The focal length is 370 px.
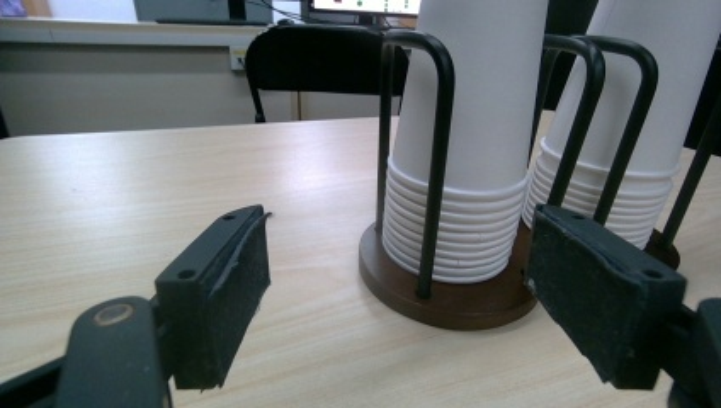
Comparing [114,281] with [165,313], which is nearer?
[165,313]

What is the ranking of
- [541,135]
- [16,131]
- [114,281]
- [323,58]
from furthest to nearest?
[16,131] → [323,58] → [541,135] → [114,281]

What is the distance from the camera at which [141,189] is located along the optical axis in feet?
1.01

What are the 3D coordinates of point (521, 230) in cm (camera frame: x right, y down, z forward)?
(10.8, 1.7, 24.8)

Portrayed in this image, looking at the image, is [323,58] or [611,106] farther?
[323,58]

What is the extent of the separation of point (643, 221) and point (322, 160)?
0.898 ft

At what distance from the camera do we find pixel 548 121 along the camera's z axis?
23.53 inches

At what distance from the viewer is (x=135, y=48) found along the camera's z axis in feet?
4.18

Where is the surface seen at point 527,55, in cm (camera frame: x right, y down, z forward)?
(7.1, -6.3, 15.6)

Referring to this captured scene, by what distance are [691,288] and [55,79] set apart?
5.435 feet

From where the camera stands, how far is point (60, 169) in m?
0.34

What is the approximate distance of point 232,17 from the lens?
170.3 centimetres

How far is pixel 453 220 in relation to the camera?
17.8cm

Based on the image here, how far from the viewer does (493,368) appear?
0.535 feet

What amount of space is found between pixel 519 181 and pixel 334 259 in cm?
11.7

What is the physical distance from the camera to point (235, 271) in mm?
75

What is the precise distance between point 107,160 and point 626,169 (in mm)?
428

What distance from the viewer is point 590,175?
208 millimetres

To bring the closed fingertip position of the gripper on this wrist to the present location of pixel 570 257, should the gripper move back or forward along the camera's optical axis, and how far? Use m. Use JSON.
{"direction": "back", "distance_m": 0.030}

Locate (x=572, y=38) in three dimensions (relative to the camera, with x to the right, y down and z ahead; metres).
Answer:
(0.098, -0.078, 0.171)

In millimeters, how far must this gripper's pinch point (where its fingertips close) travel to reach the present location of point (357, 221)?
162

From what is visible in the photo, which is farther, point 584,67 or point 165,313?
point 584,67

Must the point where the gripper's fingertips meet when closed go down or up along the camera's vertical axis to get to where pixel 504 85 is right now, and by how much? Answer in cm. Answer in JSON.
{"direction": "up", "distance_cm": 5.8}

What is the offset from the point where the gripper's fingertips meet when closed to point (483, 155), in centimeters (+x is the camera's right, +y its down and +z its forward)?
(4.6, -3.0, 5.4)

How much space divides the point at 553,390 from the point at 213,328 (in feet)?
0.49

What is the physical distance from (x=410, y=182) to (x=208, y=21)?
5.421ft

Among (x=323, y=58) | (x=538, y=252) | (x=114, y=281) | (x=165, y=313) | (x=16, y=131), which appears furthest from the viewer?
(x=16, y=131)
